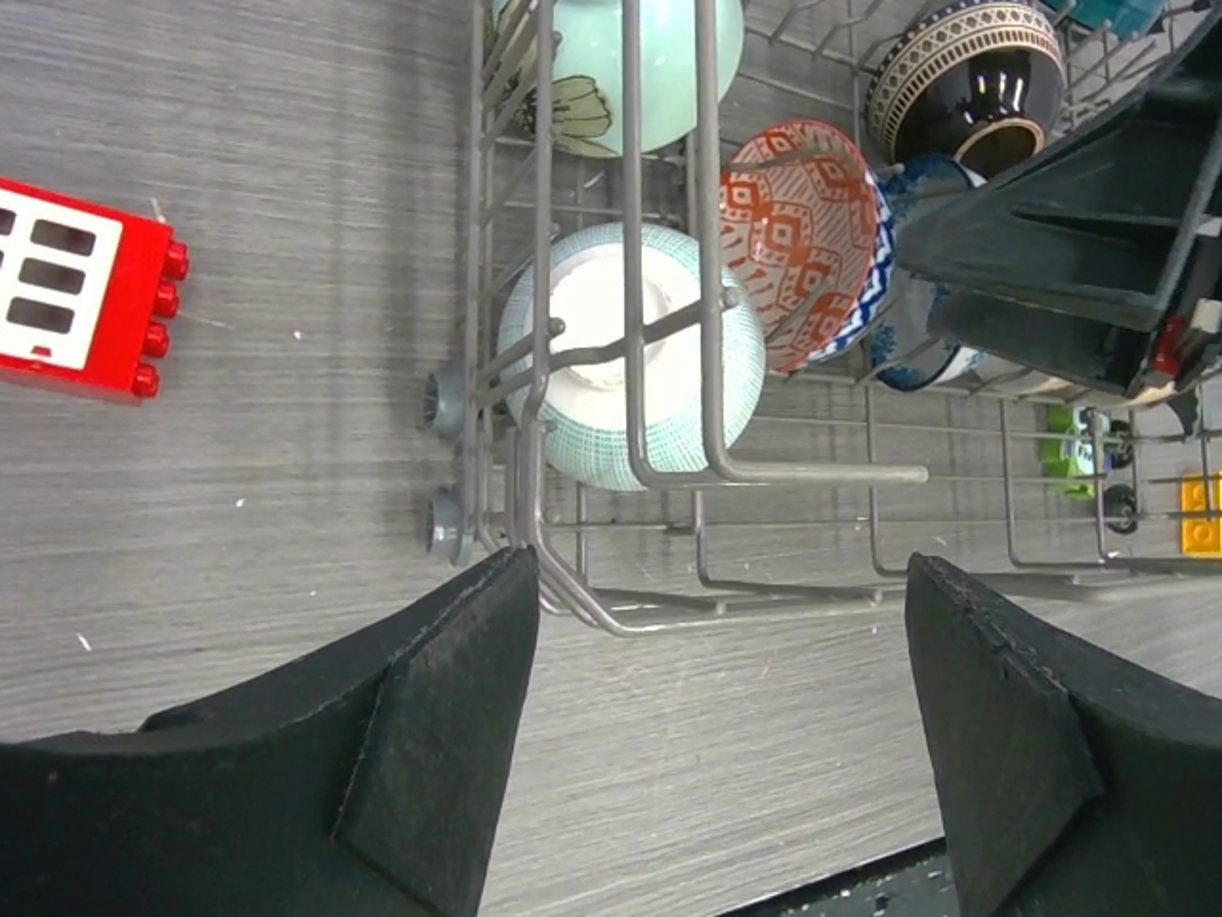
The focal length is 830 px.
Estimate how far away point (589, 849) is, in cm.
38.3
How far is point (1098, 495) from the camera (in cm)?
56.5
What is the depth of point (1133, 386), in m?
0.292
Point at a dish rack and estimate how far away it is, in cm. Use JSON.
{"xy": [741, 524], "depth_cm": 44.4}
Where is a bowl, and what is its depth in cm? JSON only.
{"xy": [967, 86], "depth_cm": 42.5}
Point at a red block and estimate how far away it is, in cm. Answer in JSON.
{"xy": [56, 272], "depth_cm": 27.8}
